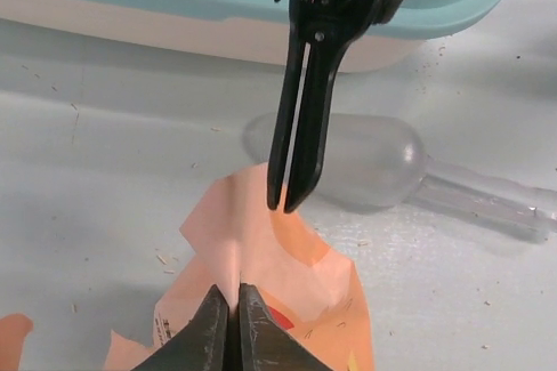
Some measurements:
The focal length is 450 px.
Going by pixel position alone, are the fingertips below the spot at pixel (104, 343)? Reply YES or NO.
NO.
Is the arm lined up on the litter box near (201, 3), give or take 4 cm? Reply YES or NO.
YES
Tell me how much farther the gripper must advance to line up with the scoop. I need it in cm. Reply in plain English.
In the gripper's forward direction, the gap from the tips to the scoop measures 14.2 cm.
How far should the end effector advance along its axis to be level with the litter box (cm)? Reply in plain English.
Ignoring sideways offset, the litter box is ahead of the fingertips along the approach axis by 16.2 cm.
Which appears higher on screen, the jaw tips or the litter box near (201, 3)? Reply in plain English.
In the picture, the litter box near (201, 3) appears higher than the jaw tips.
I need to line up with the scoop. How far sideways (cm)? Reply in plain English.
Taken left-right from the claw, the scoop is located 9.6 cm right.
